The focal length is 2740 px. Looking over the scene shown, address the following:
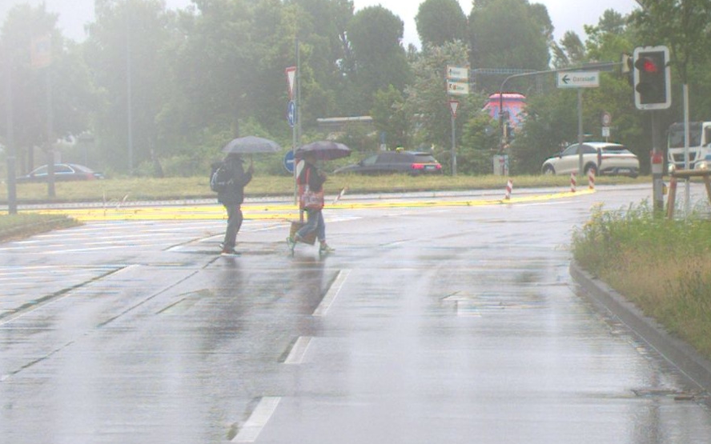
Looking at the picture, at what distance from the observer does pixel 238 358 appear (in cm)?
4140

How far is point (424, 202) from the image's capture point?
206ft

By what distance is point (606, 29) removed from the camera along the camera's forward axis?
3135 inches

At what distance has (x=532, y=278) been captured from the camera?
64852 millimetres

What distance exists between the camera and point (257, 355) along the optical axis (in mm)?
41039

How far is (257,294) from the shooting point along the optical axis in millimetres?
41091

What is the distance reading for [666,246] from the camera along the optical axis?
3149 centimetres

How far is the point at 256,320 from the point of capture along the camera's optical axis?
41.0 metres

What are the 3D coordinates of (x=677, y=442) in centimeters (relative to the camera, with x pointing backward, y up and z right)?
(-4273, -342, 503)

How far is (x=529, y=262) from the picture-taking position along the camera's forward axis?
64553 millimetres
